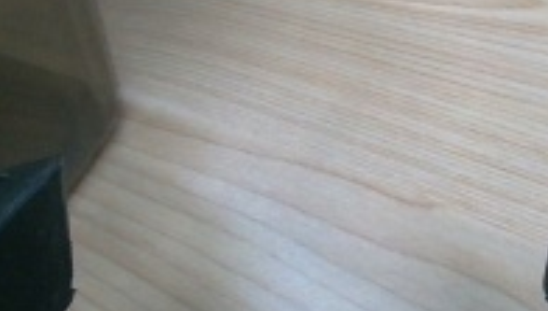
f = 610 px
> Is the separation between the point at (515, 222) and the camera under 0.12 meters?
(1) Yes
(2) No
2
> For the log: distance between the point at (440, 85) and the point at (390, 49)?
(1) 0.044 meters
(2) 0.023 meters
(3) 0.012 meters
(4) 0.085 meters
2
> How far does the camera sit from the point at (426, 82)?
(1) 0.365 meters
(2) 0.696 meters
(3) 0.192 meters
3
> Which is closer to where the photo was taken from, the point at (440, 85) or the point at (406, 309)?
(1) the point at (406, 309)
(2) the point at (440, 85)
1
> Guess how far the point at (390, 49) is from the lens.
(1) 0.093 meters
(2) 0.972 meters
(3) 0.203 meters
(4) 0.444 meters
3
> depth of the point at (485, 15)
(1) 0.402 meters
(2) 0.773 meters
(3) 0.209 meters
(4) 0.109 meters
3
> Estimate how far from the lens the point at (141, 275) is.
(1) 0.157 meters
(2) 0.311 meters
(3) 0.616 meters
1
